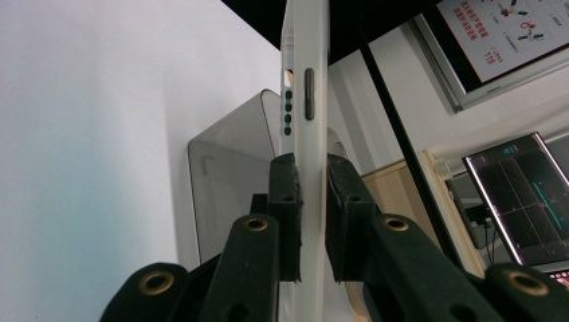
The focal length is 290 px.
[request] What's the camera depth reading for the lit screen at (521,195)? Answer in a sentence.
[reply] From where the picture was taken, the lit screen at (521,195) is about 4.7 feet away.
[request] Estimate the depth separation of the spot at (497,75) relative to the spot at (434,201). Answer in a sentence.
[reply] Relative to the camera, the spot at (497,75) is deeper than the spot at (434,201) by 0.7 feet.
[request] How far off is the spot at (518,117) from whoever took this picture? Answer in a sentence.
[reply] From where the picture was taken, the spot at (518,117) is about 4.0 feet away.
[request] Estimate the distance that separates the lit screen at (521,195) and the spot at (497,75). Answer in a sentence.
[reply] The Euclidean distance from the lit screen at (521,195) to the spot at (497,75) measures 2.1 feet.
